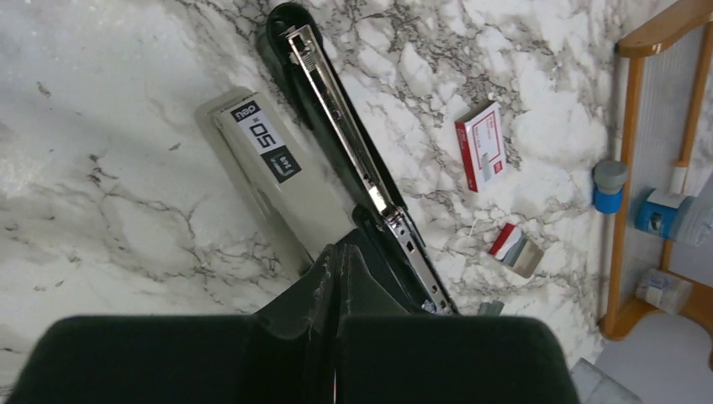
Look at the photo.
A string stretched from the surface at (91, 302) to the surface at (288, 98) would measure 6.1 inches.
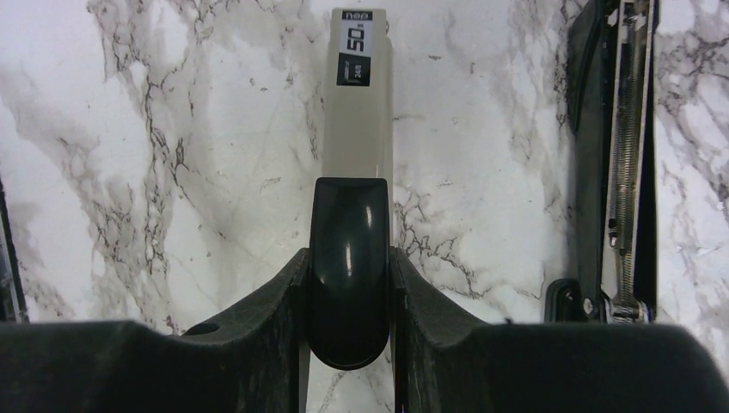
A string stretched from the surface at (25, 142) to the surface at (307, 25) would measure 6.6 inches.
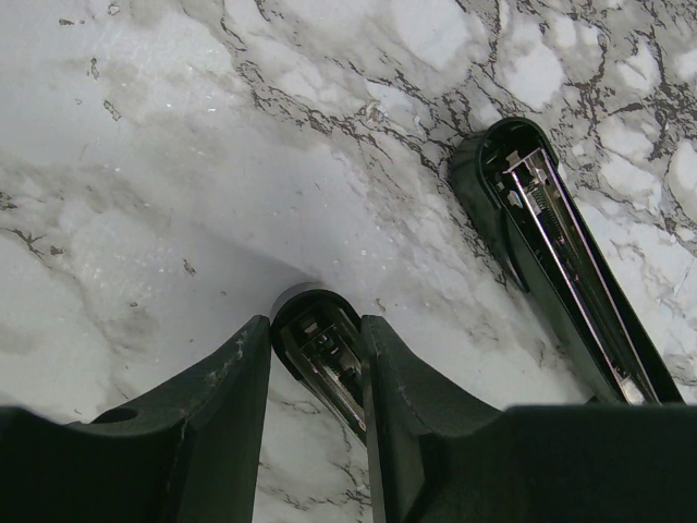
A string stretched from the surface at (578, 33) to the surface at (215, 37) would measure 5.0 inches.
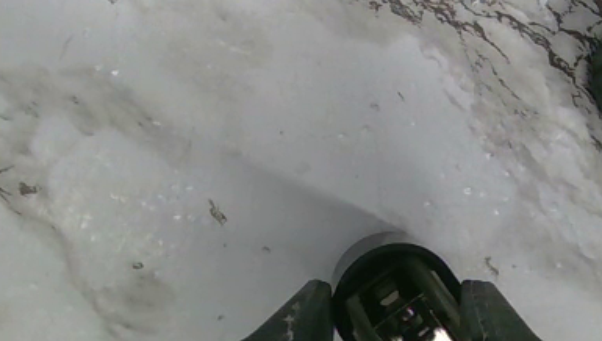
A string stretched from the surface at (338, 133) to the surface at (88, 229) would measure 2.4 inches.
